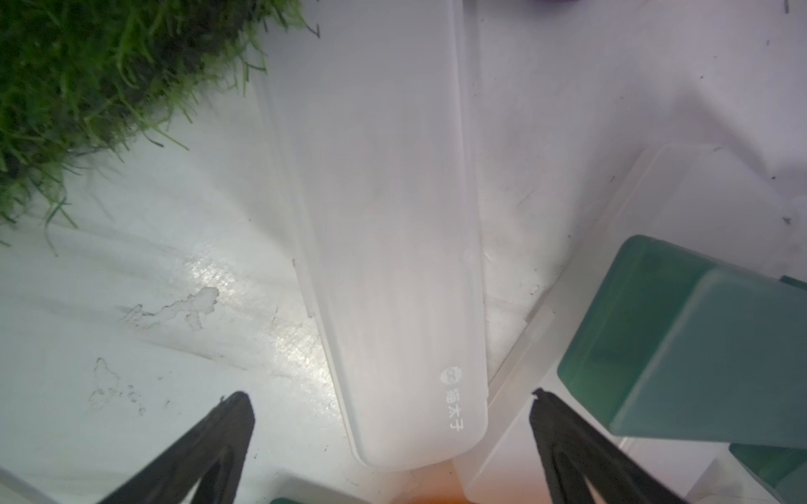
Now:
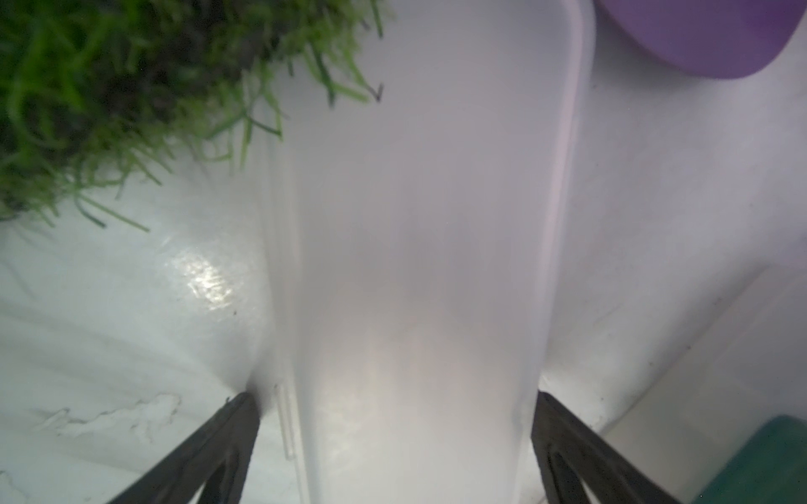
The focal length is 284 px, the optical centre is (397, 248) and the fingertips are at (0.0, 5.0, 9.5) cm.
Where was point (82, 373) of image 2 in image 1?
[149, 275]
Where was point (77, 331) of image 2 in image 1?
[144, 242]
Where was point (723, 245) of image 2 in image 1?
[605, 133]
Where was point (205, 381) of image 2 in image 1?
[236, 275]
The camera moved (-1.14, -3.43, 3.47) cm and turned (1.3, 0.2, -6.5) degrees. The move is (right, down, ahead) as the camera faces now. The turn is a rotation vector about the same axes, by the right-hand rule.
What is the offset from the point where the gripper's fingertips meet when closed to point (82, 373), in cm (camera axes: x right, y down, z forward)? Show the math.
Same point in image 1: (149, 275)
Lens distortion: small
Without the rotation = (149, 275) rotated by (-1.3, -0.2, 6.5) degrees = (145, 253)
Parallax in y = 253 - 373 = -120 px
Pixels from centre = 253 - 248 = 5 px
Depth = (focal length × move down - pixels from centre × move ahead) / parallax = (284 × (-3.43) - 5 × 3.47) / (-120) = (-974.12 - 17.35) / (-120) = -991.47 / (-120) = 8.3 cm
Right of the camera ≈ -9.2 cm
Down from the camera ≈ 3.4 cm
From the fingertips = (right, down, depth) - fingertips = (-9.2, 3.4, 8.3) - (0.0, 5.0, 9.5) = (-9.2, -1.6, -1.2) cm
Between the fingers? no
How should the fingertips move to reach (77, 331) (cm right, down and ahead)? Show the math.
Same point in image 1: (144, 242)
Lens distortion: small
Without the rotation = (144, 242) rotated by (-1.3, -0.2, 6.5) degrees = (145, 220)
Parallax in y = 220 - 331 = -111 px
Pixels from centre = 220 - 248 = -28 px
Depth = (focal length × move down - pixels from centre × move ahead) / parallax = (284 × (-3.43) - (-28) × 3.47) / (-111) = (-974.12 - (-97.16)) / (-111) = -876.96 / (-111) = 7.9 cm
Right of the camera = (x - centre x) × depth / focal length = (77 - 397) × 7.9 / 284 = -8.9 cm
Down from the camera = (y - centre y) × depth / focal length = (331 - 248) × 7.9 / 284 = 2.3 cm
From the fingertips = (right, down, depth) - fingertips = (-8.9, 2.3, 7.9) - (0.0, 5.0, 9.5) = (-8.9, -2.7, -1.6) cm
Between the fingers? no
